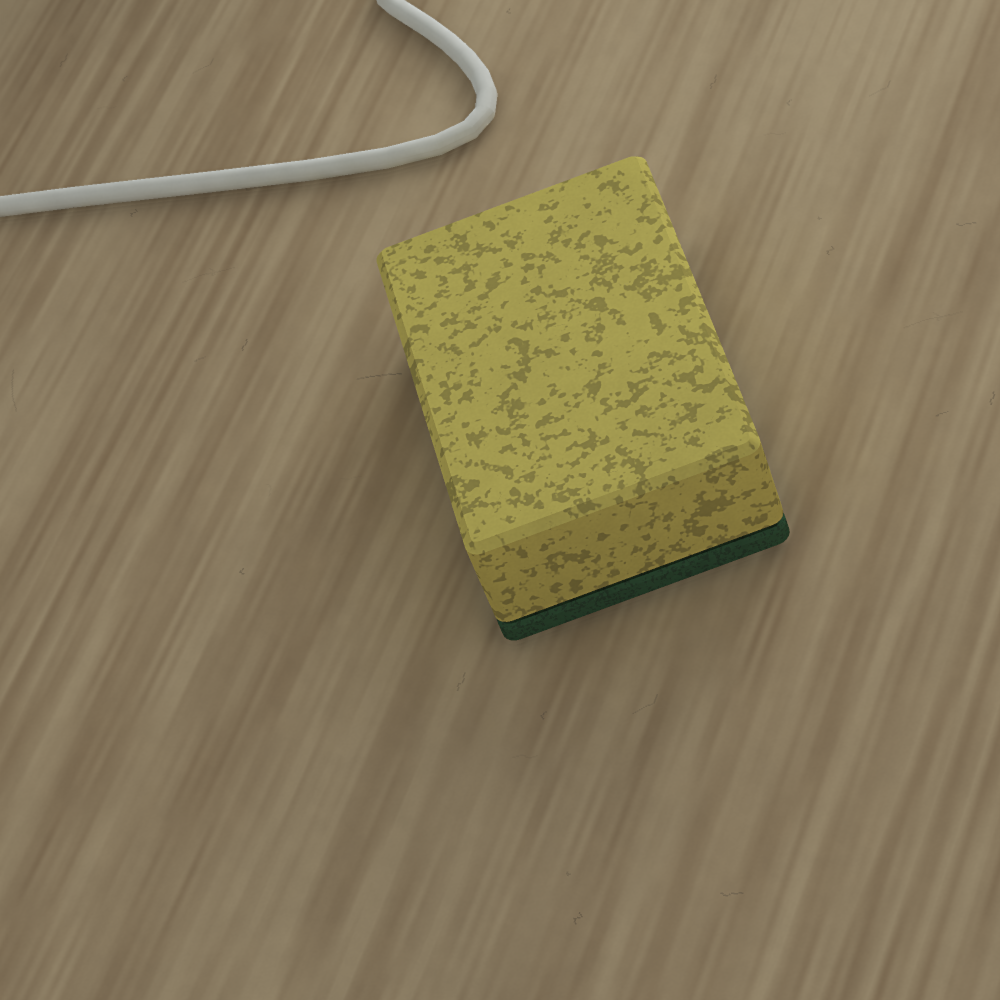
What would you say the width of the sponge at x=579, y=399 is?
7.0 centimeters
